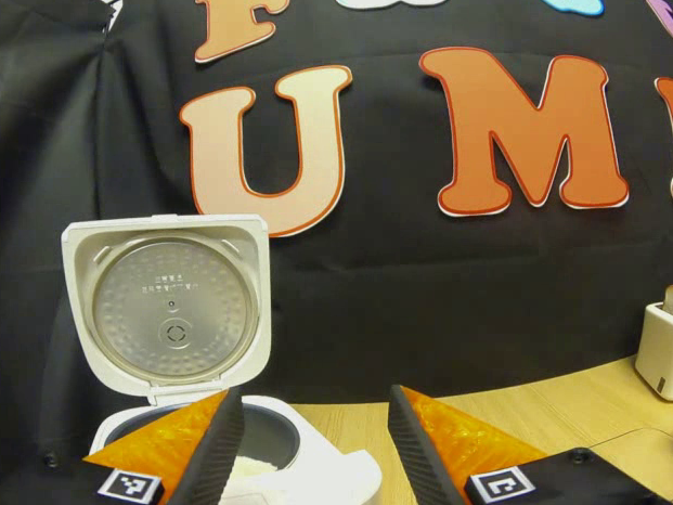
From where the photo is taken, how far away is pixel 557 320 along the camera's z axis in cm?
52.9

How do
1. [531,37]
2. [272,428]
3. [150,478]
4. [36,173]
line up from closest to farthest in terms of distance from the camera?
[150,478] < [272,428] < [531,37] < [36,173]

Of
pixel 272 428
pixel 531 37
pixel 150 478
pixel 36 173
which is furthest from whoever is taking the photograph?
pixel 36 173

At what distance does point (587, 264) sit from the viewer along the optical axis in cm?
50.2

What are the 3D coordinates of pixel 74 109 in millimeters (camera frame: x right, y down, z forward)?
(-634, -395, 597)

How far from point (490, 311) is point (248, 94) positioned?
23.67 inches

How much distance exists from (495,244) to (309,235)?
295 mm

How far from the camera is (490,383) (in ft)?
1.893

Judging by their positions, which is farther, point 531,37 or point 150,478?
point 531,37

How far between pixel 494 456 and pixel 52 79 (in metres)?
1.010

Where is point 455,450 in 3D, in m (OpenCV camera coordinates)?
(0.039, 0.071, 0.089)

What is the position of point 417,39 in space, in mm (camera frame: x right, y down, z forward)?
(145, -405, 471)

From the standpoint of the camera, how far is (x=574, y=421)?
1.312 feet

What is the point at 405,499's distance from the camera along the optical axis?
1.121 feet

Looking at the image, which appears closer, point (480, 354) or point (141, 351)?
point (141, 351)

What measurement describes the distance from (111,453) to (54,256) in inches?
26.22

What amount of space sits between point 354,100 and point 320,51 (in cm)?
14.0

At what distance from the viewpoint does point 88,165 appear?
63.1 centimetres

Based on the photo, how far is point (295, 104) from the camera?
0.516 metres

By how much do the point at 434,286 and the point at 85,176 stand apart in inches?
30.43

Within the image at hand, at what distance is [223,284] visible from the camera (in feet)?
1.263

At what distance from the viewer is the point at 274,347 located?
0.589 metres
